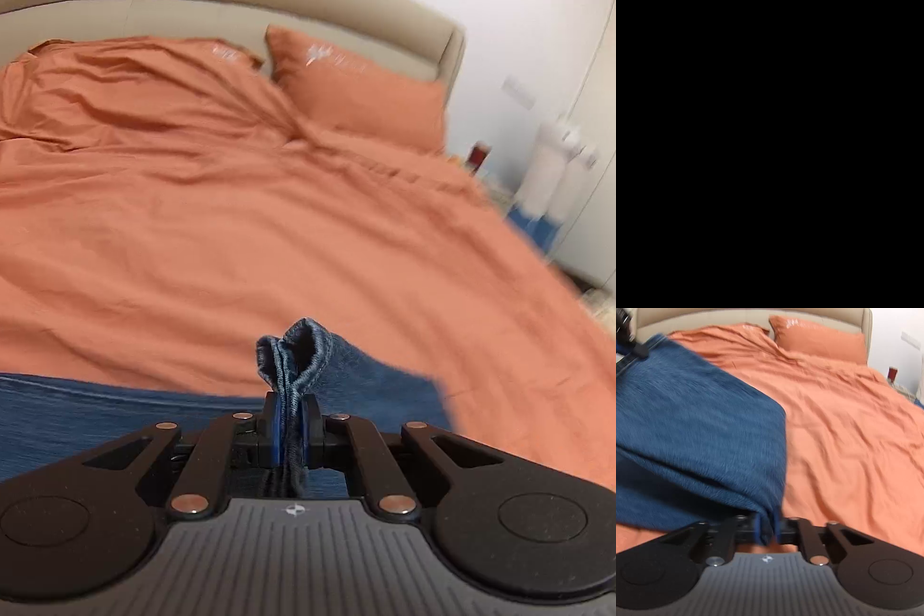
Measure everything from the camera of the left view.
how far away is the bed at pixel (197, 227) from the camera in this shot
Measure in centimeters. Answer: 45.1
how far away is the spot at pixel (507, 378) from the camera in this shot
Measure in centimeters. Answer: 42.5
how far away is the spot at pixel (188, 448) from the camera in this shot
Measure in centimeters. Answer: 8.4
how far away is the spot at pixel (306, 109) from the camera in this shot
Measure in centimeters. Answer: 88.7
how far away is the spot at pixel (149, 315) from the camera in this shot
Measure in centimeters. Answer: 32.7
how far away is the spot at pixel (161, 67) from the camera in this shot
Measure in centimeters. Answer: 61.2
